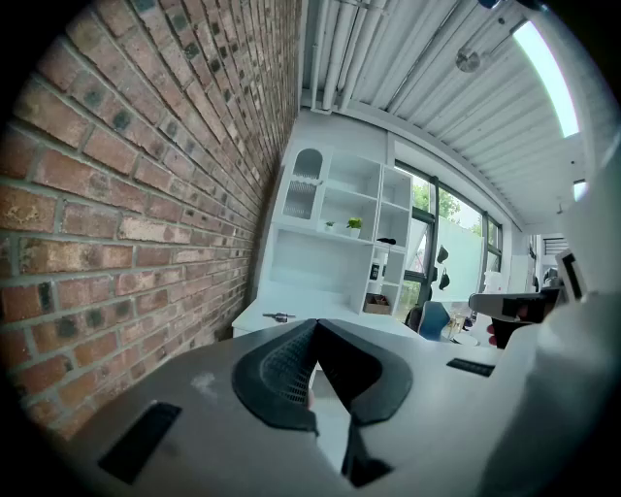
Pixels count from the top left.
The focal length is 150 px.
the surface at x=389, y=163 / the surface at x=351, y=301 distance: 1444 millimeters.
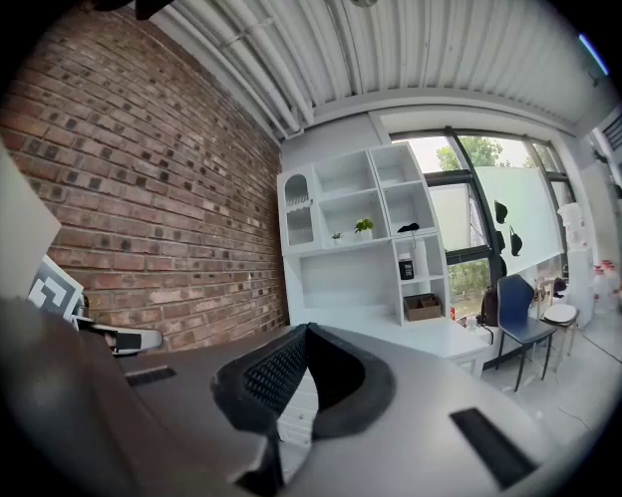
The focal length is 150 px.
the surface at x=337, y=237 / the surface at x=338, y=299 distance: 547 millimeters.
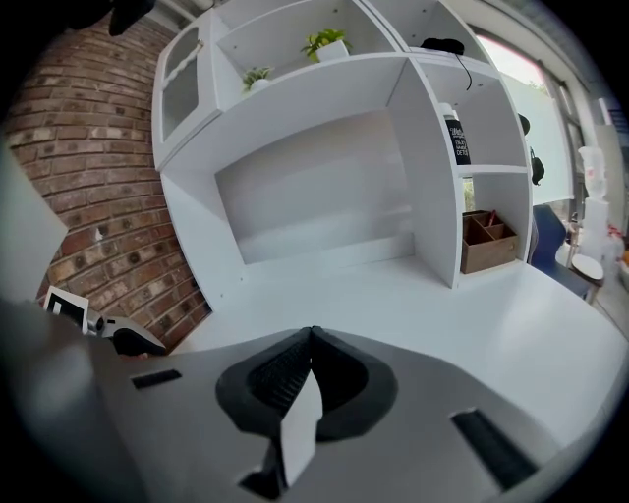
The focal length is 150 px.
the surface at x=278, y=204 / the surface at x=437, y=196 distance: 551 millimeters.
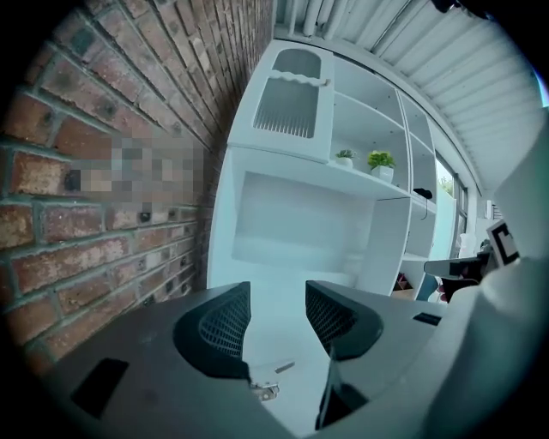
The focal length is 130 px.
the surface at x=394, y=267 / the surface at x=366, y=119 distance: 642 millimeters.
